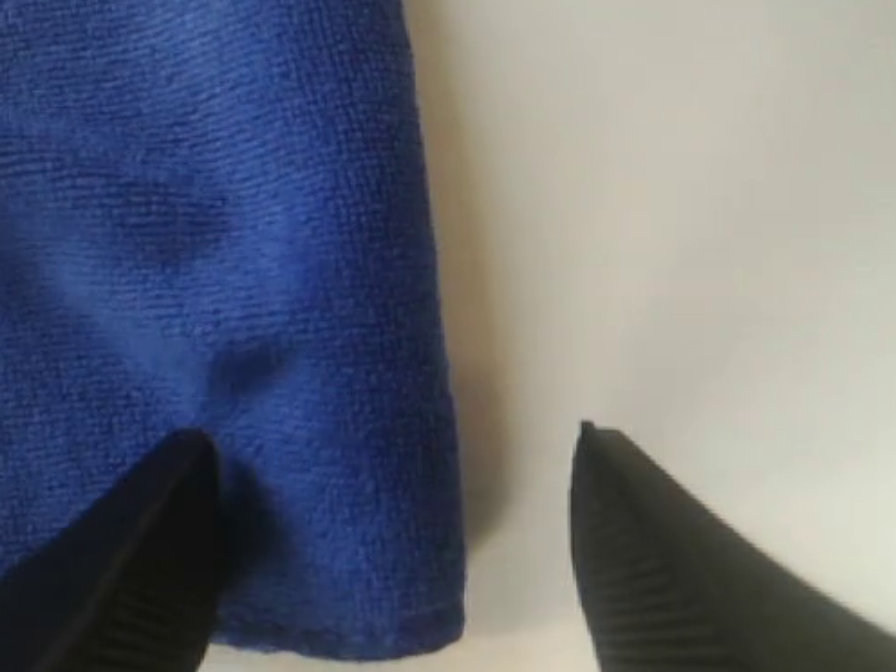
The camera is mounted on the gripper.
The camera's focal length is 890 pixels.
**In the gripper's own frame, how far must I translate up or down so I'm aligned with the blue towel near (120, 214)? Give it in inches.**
up: 1.4in

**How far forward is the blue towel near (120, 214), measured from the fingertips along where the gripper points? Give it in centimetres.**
~1.1cm

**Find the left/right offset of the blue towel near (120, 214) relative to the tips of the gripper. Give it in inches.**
left: 1.4in

